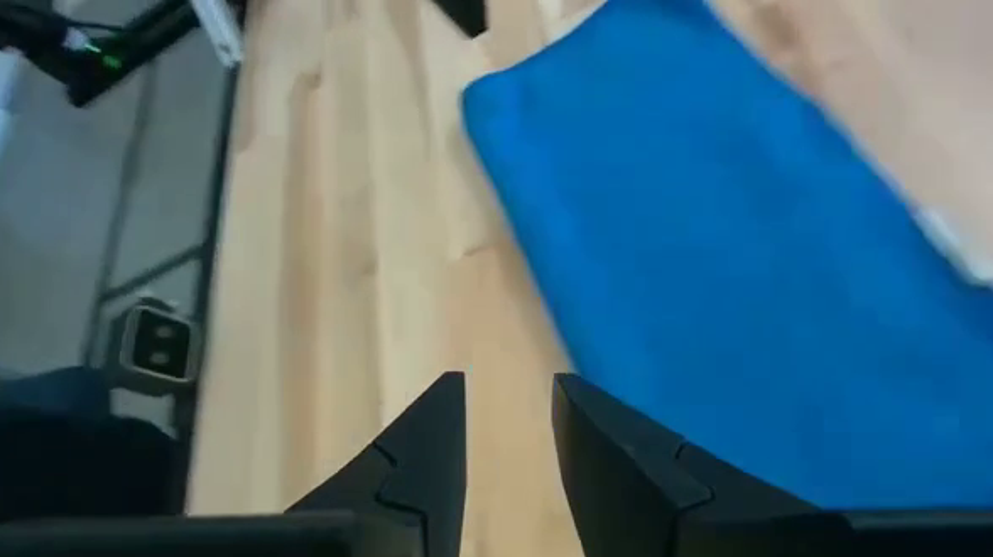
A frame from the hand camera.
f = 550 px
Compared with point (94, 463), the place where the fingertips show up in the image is higher.
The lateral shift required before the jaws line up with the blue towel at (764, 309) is 11 centimeters to the right.
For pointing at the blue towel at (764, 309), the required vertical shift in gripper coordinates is down.
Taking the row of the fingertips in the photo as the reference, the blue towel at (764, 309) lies above it.
